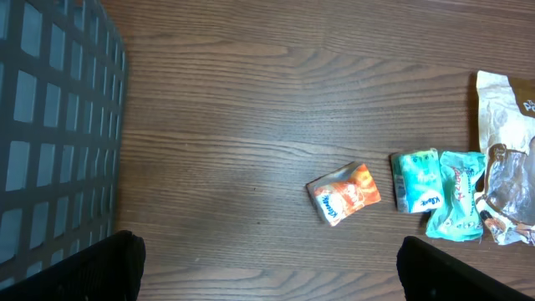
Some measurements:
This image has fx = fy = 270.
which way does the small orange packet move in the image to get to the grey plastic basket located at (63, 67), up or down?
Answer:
Up
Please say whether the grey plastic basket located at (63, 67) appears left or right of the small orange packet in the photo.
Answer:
Left
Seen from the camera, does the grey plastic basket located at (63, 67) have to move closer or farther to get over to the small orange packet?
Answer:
Farther
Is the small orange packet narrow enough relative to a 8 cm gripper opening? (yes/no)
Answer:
Yes
